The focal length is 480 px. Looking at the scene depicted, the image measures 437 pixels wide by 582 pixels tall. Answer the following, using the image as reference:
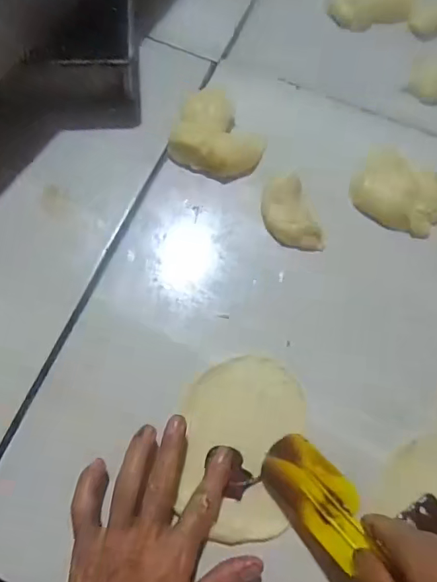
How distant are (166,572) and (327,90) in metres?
0.449

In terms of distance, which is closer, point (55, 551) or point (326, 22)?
point (55, 551)

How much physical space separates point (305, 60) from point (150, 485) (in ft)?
1.414

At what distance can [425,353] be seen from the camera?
0.407 metres

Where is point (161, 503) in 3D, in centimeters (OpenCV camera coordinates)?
(-3.9, 14.6, 33.0)

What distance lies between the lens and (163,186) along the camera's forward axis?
0.437m

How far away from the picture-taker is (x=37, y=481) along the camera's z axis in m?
0.370

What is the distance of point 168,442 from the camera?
0.345 m

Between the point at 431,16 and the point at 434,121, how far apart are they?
0.408 ft

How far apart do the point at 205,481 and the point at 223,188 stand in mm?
255

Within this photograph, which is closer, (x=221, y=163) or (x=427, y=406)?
(x=427, y=406)

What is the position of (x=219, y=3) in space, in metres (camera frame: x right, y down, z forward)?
(0.001, -0.311, 0.513)

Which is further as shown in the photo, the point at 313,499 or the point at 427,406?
the point at 427,406

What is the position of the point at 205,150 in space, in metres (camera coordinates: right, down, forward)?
(-0.011, -0.126, 0.427)

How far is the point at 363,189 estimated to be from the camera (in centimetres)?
43.1

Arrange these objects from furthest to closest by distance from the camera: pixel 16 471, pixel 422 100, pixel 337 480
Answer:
pixel 422 100 → pixel 16 471 → pixel 337 480

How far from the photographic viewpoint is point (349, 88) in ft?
1.594

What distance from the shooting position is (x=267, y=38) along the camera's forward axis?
1.653ft

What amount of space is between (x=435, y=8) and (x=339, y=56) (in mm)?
116

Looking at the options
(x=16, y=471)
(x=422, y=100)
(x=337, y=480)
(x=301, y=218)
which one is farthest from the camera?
(x=422, y=100)

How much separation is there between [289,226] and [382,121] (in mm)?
162

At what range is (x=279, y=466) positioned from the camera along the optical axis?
34.6 cm

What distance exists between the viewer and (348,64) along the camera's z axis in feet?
1.621
